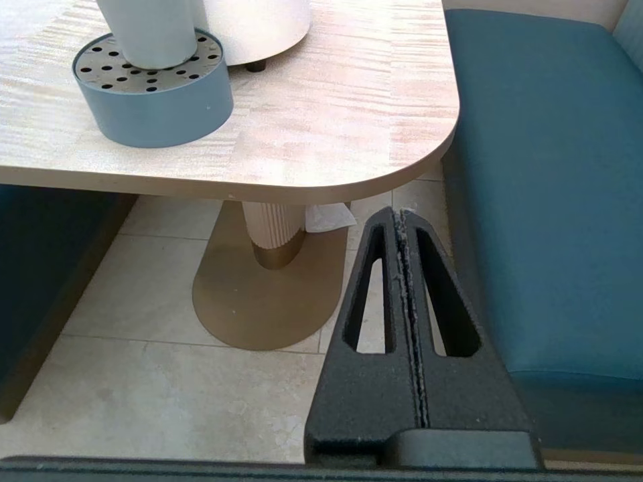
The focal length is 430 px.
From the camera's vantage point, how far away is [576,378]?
21.68 inches

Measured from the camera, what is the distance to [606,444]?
0.716 meters

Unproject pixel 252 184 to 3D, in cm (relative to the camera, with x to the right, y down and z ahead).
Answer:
(-5.4, -4.5, 34.5)

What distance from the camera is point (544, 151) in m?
0.826

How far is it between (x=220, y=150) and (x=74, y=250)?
868 mm

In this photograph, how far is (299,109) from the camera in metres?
0.416

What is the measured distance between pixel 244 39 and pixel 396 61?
0.170 metres

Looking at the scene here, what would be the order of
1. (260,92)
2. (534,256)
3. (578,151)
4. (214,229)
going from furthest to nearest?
(214,229), (578,151), (534,256), (260,92)

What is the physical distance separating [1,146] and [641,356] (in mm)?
760

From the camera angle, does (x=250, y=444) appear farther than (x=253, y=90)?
Yes

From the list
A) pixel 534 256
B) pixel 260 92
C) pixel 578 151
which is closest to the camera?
pixel 260 92

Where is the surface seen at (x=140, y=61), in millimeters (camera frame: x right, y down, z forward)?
(-146, -146, 359)

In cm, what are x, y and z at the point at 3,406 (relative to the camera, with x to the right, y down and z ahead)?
(-63.8, 33.2, 90.8)

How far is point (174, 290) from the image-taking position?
1.159 meters

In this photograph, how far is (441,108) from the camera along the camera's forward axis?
0.419m

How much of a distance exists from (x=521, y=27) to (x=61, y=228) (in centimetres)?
132.1

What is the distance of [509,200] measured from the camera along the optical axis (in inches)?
29.27

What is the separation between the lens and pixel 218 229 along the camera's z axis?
1.295 metres

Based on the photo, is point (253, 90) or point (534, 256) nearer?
point (253, 90)

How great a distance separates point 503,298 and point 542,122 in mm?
481

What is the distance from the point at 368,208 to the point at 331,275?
28.5 cm

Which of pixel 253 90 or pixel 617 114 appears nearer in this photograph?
pixel 253 90

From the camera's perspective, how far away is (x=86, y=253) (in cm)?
112.6
